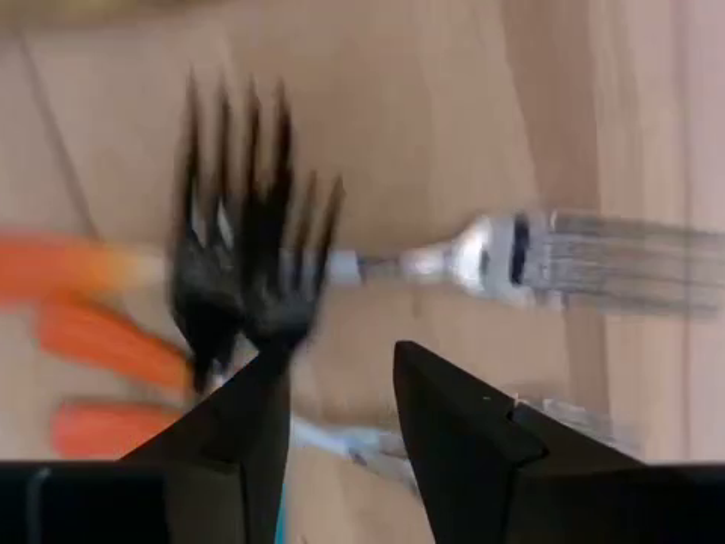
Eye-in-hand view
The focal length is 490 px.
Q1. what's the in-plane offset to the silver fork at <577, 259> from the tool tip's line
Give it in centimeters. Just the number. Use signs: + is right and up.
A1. [7.1, 0.9]

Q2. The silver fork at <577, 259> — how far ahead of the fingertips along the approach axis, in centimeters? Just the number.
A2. 4.1

